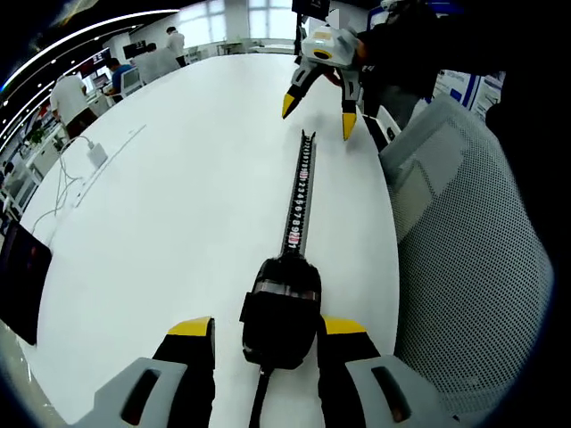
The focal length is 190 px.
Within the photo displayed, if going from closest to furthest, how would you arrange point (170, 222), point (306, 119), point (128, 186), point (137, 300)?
point (137, 300) → point (170, 222) → point (128, 186) → point (306, 119)

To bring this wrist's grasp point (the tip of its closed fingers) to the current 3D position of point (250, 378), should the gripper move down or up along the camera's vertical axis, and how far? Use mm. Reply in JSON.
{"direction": "down", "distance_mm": 85}

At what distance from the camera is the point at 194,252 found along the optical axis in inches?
7.79

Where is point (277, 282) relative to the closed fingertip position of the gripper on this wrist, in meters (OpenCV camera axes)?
(-0.003, -0.025, -0.007)

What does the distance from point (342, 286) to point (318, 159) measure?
0.201 meters

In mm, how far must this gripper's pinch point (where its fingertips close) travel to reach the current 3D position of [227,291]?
81

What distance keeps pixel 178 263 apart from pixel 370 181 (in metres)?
0.293

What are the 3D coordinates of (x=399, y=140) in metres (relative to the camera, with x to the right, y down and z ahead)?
(0.235, -0.160, 0.277)

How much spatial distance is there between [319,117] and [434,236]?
344 mm

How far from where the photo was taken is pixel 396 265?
19.6 cm

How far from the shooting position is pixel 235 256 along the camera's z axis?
0.199m

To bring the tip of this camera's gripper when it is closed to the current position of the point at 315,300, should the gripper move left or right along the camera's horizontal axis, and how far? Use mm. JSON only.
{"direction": "right", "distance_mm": 20}

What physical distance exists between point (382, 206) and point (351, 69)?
0.233 m

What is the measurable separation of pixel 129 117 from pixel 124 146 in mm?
257

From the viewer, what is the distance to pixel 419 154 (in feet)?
0.833

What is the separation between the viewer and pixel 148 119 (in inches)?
15.67

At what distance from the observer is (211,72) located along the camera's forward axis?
67.6 centimetres

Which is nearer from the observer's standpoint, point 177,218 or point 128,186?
point 177,218

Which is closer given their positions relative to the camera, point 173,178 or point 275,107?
point 173,178

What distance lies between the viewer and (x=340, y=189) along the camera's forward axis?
25.5cm

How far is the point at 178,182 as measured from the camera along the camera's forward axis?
254 millimetres

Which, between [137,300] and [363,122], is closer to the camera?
[137,300]

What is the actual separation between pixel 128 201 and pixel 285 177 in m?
0.250

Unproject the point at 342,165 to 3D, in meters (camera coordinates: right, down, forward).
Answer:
(0.108, -0.097, 0.284)

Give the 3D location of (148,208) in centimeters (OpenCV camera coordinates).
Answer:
(-18.2, -2.4, 22.8)

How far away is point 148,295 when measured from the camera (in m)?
0.167

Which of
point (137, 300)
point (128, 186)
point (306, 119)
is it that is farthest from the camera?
point (306, 119)
